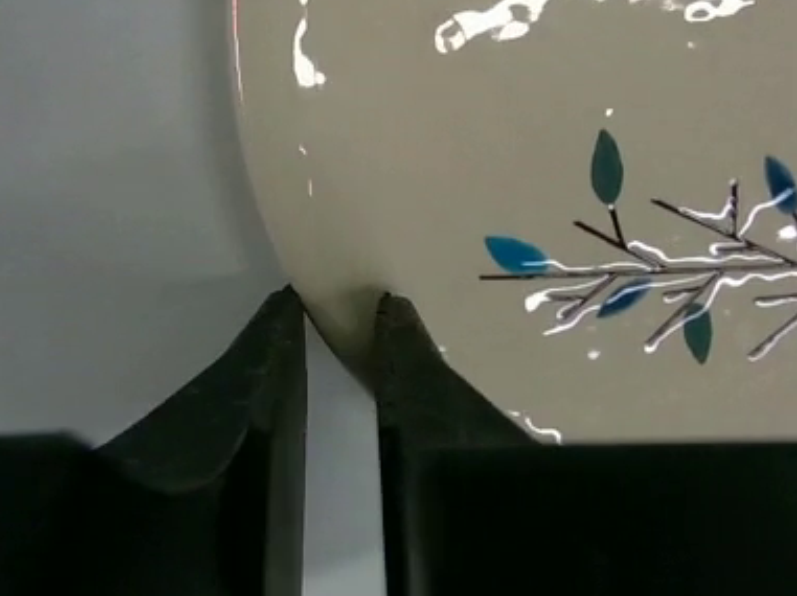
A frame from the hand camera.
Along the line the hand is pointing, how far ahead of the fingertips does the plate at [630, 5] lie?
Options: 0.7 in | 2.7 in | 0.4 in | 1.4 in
1.4 in
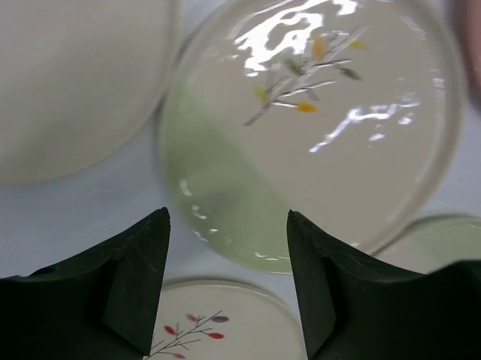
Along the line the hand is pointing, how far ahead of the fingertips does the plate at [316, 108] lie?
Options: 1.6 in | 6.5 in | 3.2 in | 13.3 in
3.2 in
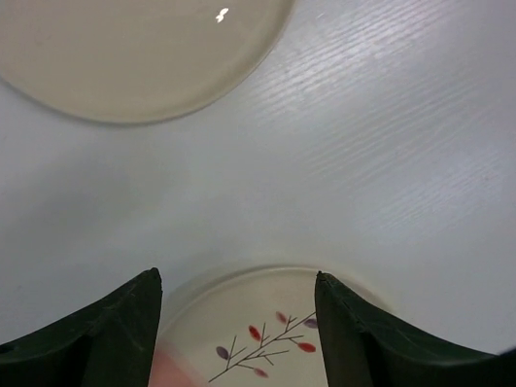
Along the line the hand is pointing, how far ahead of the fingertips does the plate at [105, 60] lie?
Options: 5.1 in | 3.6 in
5.1 in
